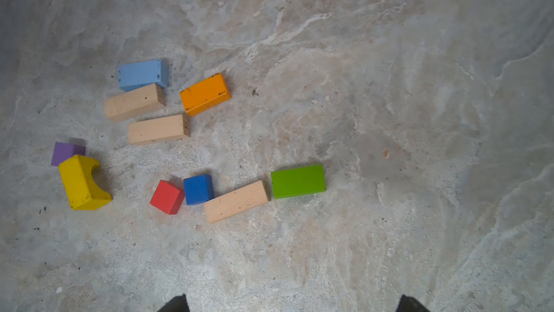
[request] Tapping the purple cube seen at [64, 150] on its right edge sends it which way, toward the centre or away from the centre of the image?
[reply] Away from the centre.
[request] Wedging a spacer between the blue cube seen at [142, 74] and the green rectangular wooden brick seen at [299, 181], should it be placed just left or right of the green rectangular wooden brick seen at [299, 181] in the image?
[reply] Left.
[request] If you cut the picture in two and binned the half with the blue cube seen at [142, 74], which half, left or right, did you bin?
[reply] Left.
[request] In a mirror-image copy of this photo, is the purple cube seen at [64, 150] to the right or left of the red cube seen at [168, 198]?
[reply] Right.
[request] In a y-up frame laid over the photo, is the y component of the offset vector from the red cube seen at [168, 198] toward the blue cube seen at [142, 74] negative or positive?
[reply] Positive.
